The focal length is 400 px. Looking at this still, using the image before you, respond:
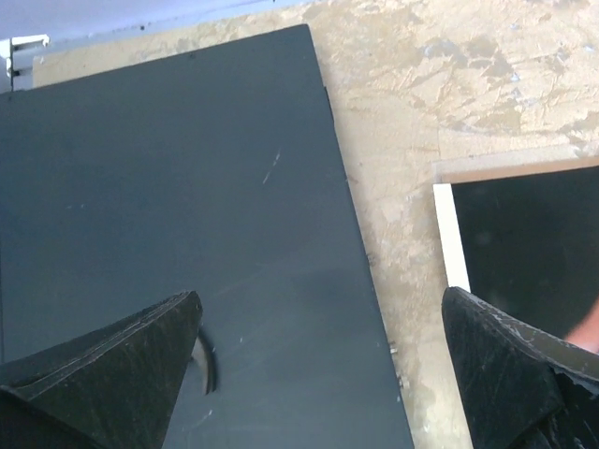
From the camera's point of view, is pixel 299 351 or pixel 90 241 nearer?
pixel 299 351

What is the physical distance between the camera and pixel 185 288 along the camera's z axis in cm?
29.9

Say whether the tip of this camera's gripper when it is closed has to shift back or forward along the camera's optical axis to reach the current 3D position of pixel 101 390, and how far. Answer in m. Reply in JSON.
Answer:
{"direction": "back", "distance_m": 0.057}

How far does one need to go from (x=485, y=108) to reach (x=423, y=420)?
0.265 metres

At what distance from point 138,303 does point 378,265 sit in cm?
18.2

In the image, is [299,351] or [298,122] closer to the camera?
[299,351]

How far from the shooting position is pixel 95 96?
0.347 m

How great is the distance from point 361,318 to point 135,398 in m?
0.190

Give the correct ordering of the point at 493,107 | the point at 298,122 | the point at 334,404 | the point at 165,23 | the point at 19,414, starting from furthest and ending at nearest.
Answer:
the point at 165,23, the point at 493,107, the point at 298,122, the point at 334,404, the point at 19,414

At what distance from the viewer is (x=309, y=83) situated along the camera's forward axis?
1.055 feet

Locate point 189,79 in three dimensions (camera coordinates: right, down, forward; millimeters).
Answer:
(-88, -117, 338)

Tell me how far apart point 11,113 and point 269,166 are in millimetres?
223

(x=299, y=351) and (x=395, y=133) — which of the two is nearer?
(x=299, y=351)

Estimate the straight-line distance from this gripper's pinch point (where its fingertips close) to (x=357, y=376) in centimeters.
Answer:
14.3

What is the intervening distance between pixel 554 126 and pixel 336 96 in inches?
7.64

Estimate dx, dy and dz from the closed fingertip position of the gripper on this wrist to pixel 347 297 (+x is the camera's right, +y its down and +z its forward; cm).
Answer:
(2.6, 2.5, 13.1)

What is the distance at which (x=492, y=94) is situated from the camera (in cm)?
34.4

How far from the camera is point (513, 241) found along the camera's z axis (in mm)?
306

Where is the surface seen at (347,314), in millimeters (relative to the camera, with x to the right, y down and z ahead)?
(34, 63, 276)

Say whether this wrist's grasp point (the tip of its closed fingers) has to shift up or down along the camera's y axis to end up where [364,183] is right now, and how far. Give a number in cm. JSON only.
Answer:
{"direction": "up", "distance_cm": 6.1}

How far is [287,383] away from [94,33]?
39.7 cm

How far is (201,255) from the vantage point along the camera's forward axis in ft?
0.992

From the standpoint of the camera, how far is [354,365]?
268 mm

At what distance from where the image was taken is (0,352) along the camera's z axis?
0.309m

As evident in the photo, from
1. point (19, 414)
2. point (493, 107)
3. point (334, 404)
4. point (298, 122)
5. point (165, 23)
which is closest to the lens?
point (19, 414)

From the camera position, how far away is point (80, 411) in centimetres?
8.4

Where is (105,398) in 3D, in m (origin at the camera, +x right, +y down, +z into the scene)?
(-0.042, 0.038, 0.092)
